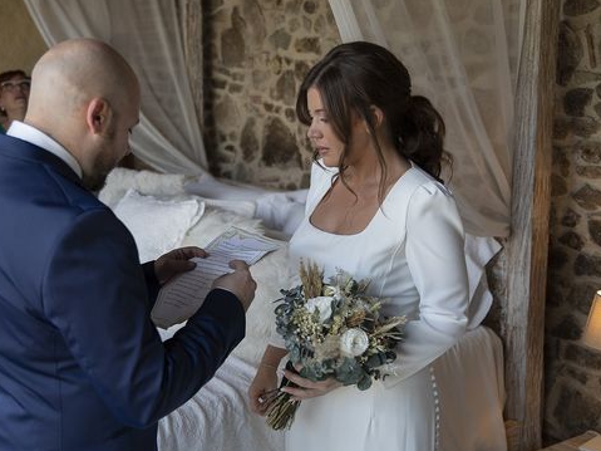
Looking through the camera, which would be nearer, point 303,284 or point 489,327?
point 303,284

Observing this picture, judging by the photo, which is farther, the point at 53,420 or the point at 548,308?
the point at 548,308

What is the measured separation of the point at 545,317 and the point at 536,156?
30.3 inches

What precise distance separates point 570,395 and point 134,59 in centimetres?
289

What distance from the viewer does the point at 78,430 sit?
4.40ft

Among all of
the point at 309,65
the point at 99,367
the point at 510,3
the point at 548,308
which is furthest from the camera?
the point at 309,65

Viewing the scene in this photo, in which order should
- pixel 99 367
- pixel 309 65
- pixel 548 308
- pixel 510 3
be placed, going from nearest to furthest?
pixel 99 367
pixel 510 3
pixel 548 308
pixel 309 65

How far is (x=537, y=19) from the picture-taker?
267 centimetres

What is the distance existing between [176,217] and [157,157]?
4.36ft

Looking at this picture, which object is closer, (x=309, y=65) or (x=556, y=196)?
(x=556, y=196)

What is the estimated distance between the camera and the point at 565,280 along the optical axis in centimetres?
312

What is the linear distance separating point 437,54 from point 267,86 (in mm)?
1994

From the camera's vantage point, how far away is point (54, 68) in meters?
1.26

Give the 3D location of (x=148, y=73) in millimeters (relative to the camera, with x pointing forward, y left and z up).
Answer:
(4453, 883, 883)

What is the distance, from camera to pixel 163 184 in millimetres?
3965

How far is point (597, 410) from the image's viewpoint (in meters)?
3.07

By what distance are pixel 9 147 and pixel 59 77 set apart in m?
0.15

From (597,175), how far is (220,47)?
2583mm

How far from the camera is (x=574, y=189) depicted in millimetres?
3037

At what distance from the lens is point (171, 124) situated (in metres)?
4.57

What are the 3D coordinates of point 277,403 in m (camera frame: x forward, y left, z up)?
(1.85, 0.05, -0.43)

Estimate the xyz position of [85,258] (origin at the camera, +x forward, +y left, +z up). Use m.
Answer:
(1.18, 0.33, -0.05)

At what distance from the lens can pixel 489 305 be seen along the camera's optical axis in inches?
117
